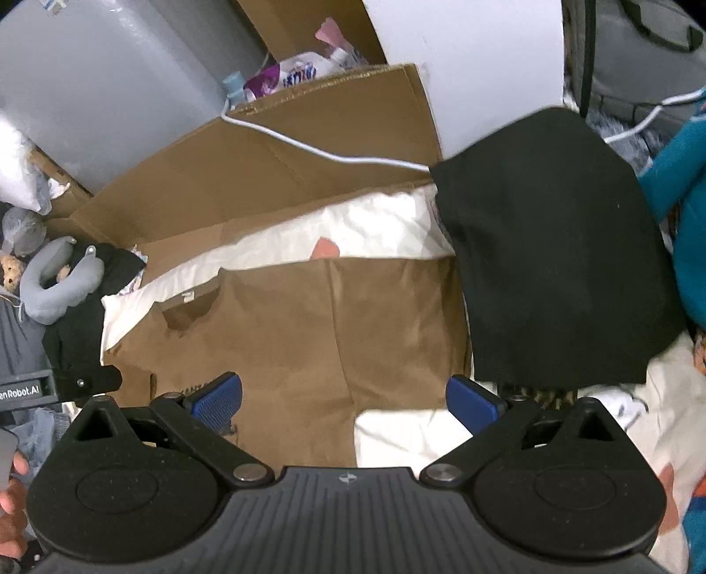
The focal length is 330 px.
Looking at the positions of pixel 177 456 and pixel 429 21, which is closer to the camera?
pixel 177 456

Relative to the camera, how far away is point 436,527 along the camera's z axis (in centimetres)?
4.2

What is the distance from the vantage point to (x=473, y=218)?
0.30 m

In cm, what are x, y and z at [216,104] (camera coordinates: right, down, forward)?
(-23.9, -35.3, 48.5)

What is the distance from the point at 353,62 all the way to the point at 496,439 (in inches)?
19.11

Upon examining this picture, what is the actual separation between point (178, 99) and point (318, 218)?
333 millimetres

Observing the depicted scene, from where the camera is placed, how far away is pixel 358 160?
0.41 m

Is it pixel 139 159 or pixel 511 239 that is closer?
pixel 511 239

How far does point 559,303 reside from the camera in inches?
10.11

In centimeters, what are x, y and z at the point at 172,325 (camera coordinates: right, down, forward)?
(-32.6, 4.6, 54.7)

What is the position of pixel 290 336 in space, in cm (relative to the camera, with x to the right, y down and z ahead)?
(-8.1, 4.9, 44.8)

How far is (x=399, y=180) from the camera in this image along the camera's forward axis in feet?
1.63

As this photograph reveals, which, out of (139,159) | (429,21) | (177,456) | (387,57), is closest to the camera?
(177,456)

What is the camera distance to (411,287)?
0.41 meters

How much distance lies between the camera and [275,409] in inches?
16.20

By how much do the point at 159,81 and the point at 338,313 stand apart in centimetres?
48.6

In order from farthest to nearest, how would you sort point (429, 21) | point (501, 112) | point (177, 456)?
point (501, 112) → point (429, 21) → point (177, 456)

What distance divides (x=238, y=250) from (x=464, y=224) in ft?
1.34

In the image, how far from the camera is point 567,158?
0.29 m

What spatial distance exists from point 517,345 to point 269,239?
1.399 ft

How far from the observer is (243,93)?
0.46m

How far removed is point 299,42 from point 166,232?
540mm

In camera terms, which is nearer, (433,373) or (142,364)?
(433,373)
